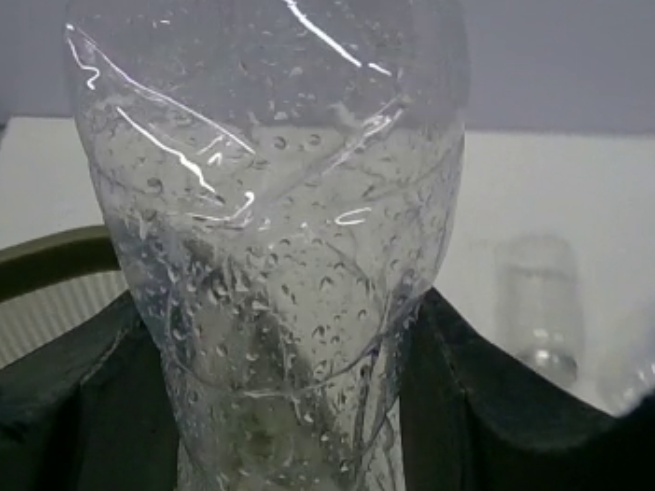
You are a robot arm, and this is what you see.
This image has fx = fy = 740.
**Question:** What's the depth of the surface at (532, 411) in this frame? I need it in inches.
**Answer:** Looks like 3 in.

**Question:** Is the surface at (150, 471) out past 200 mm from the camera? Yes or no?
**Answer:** No

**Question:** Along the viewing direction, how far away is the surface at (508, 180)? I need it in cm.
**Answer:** The surface at (508, 180) sits about 77 cm away.

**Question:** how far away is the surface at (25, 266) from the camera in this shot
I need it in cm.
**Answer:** I'd estimate 34 cm.

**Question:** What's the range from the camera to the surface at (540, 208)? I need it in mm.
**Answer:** It's roughly 747 mm from the lens.

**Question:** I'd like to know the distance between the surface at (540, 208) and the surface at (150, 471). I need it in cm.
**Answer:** About 68 cm.

